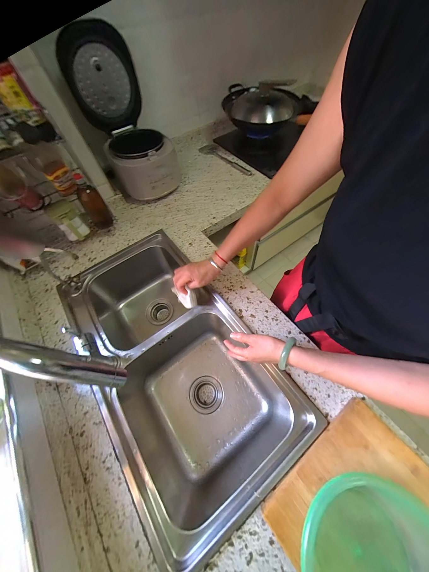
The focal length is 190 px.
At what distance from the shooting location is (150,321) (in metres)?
0.753

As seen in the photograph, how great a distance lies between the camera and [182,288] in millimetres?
512

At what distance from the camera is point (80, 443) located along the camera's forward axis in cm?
41.5

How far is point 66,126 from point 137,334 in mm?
680

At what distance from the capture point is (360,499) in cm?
33.3

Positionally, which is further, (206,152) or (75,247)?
(206,152)

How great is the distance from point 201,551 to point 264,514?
0.418ft

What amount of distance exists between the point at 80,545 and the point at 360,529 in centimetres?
47.2

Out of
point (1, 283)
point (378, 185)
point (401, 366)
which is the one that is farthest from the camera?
point (1, 283)

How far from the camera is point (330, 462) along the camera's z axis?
1.193 ft

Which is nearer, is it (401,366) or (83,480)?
(401,366)

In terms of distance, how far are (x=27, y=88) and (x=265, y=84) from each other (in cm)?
82.8

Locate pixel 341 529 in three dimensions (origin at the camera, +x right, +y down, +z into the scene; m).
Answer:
(0.214, 0.409, 0.317)

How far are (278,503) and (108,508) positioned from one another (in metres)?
0.324

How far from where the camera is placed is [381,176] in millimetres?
251

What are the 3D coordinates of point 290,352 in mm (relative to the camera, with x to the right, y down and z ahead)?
(143, 125, 356)

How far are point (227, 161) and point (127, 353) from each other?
94.2 cm

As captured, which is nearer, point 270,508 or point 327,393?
point 270,508

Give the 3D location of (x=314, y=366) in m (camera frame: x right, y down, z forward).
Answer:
(0.172, 0.139, 0.327)

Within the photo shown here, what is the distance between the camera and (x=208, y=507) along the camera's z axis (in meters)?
0.460

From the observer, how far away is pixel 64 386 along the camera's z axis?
0.470m

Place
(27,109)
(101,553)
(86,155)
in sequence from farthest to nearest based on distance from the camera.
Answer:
(86,155)
(27,109)
(101,553)

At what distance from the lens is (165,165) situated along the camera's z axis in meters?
0.698
